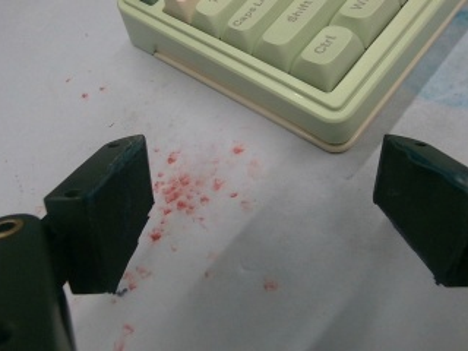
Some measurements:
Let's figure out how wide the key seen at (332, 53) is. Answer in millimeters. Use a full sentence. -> To grasp the key seen at (332, 53), the gripper must open about 22 millimeters.
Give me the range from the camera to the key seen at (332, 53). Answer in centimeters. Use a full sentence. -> Measured from the camera, the key seen at (332, 53) is 11 centimeters away.
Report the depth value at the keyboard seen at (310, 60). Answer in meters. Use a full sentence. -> The z-distance from the camera to the keyboard seen at (310, 60) is 0.11 meters.
